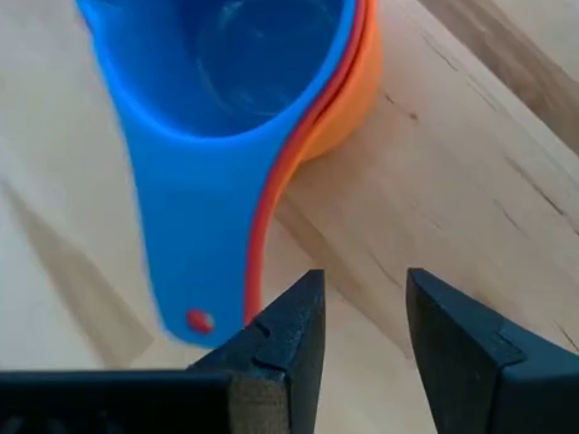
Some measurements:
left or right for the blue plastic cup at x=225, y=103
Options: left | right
left
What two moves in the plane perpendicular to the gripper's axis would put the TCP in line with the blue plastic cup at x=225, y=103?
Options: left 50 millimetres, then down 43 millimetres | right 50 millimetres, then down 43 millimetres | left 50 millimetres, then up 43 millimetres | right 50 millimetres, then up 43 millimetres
left 50 millimetres, then up 43 millimetres
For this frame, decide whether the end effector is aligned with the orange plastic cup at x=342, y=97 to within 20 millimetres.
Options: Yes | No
No
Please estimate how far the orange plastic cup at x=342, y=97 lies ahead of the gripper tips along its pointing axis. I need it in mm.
13 millimetres
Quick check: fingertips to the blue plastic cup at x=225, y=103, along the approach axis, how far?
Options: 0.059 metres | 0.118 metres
0.059 metres
